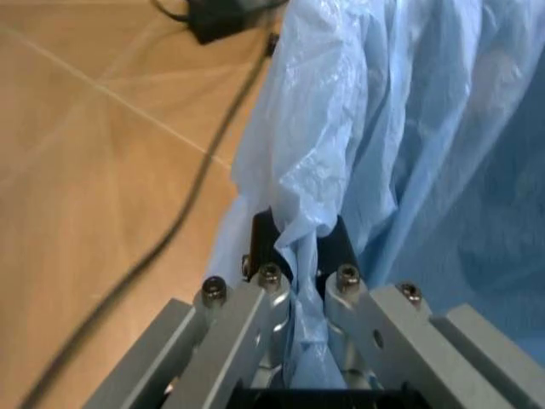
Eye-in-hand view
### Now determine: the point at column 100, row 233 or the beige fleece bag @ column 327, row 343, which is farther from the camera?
not found

### Is a blue bag visible?
yes

### The point at column 394, row 30 is how far from the camera in cm? Just the number.
13.4

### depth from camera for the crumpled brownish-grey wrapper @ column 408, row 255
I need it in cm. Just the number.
not found

### i need the depth for the point at column 99, row 274
I need it in cm. Just the number.
29.3

